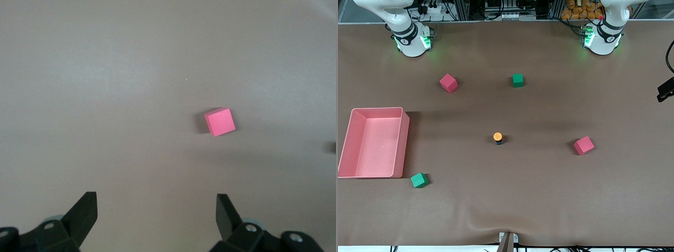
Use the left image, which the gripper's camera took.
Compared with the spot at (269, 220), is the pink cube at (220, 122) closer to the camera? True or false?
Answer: True
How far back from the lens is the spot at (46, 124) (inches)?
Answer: Approx. 23.8 inches
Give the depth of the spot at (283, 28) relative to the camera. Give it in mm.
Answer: Approx. 552 millimeters
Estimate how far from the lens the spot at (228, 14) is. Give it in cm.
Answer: Approx. 54.9 centimeters
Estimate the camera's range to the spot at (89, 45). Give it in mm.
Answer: Approx. 567 millimeters
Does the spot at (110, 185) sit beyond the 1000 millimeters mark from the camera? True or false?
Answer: False
